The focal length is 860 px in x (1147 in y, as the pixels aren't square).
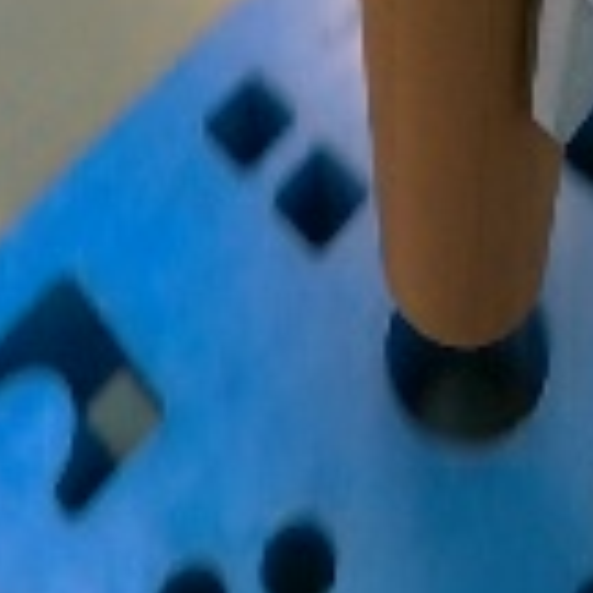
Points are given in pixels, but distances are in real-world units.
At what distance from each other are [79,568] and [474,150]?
13.5 centimetres

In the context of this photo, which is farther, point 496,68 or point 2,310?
point 2,310

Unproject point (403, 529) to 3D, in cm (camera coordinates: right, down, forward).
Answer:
(2.6, 4.2, 20.9)

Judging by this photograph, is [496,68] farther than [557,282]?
No

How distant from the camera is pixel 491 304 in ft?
0.555

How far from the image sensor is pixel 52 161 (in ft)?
1.115

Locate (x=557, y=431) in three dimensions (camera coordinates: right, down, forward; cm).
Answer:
(6.5, 2.5, 21.0)

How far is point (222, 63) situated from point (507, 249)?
0.143 metres

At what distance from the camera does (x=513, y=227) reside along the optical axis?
0.504ft

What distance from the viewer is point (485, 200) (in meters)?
0.146

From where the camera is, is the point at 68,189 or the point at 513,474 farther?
the point at 68,189

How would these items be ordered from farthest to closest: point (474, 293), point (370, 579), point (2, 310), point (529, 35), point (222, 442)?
point (2, 310) → point (222, 442) → point (370, 579) → point (474, 293) → point (529, 35)

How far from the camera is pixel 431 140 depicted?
0.139 m

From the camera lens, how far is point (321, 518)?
0.215 meters

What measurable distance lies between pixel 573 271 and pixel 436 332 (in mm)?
67

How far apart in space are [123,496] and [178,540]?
0.018m

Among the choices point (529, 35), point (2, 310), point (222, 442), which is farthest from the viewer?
point (2, 310)

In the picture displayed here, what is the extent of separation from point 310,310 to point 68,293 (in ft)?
0.242

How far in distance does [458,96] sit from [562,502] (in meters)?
0.103

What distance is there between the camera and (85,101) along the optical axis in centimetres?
34.9

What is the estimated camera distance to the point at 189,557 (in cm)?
21.8

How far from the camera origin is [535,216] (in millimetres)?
156

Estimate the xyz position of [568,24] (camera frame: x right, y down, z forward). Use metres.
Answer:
(0.037, -0.027, 0.110)
